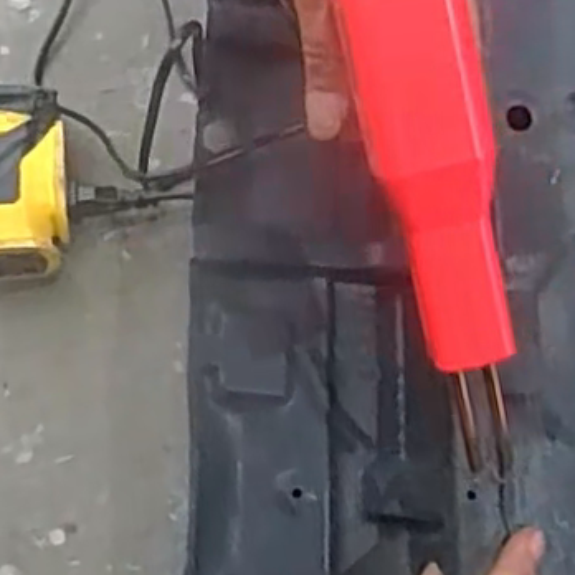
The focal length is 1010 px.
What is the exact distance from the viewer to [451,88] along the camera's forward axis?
0.34 meters

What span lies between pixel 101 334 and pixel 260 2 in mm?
181

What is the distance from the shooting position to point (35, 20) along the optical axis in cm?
53.0

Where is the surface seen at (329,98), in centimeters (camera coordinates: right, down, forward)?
(1.7, -7.6, 40.0)

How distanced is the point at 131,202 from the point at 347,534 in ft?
0.61

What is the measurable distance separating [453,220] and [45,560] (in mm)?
256

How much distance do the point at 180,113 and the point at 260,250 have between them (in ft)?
0.32

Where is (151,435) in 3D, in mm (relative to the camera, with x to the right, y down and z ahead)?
(-64, 70, 484)

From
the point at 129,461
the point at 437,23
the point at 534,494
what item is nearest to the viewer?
the point at 437,23

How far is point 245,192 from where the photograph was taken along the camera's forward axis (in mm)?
465

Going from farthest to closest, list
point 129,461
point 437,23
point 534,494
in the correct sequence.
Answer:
point 129,461 → point 534,494 → point 437,23

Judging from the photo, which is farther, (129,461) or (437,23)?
(129,461)

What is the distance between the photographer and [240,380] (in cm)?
45.6

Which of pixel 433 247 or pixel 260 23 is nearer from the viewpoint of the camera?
pixel 433 247

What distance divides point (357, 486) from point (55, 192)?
7.67 inches

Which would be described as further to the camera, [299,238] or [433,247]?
[299,238]

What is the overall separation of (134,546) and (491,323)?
0.688 feet

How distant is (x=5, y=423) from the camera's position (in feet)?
1.60

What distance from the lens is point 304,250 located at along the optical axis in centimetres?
47.3

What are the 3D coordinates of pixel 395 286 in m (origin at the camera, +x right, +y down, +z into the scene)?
(0.051, -0.001, 0.480)

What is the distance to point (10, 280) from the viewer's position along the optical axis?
500 millimetres

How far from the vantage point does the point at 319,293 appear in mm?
475

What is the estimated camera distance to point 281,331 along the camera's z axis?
46.7cm
